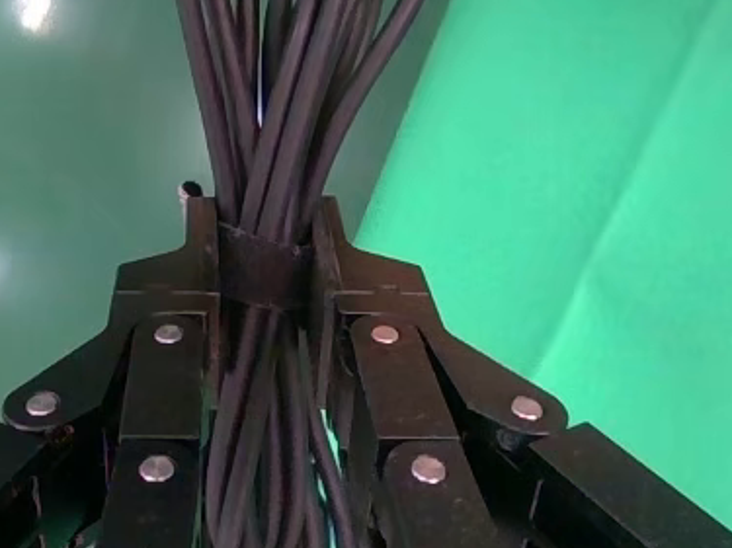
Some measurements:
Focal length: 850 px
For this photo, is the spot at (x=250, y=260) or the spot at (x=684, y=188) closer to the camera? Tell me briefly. That's the spot at (x=250, y=260).
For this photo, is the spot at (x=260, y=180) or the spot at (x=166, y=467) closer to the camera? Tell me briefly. That's the spot at (x=166, y=467).
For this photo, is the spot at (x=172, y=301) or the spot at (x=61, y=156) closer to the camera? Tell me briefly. That's the spot at (x=172, y=301).
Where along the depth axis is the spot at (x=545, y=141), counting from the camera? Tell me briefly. 16.0 inches or so.
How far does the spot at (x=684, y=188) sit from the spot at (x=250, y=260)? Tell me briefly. They're about 11.0 inches apart.
